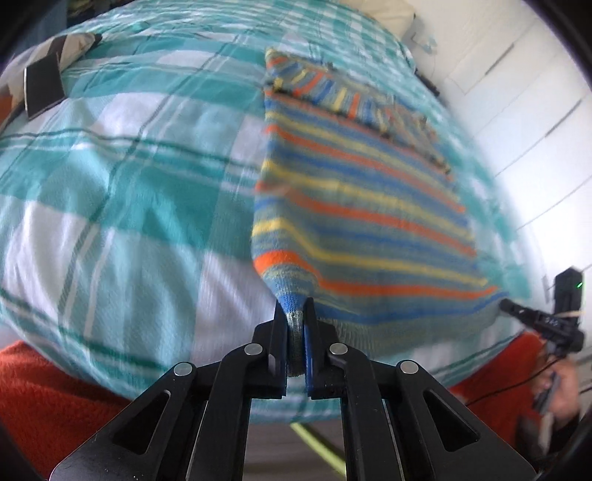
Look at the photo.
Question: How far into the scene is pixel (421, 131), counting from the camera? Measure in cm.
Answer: 39.9 cm

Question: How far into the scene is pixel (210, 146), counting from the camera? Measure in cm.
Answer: 18.1 cm

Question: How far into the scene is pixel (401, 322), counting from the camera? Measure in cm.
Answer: 17.3 cm

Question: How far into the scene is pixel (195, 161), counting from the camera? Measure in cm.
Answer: 16.9 cm

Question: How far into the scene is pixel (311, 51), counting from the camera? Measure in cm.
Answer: 40.2 cm

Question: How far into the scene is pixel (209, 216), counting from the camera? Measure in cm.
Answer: 15.2 cm

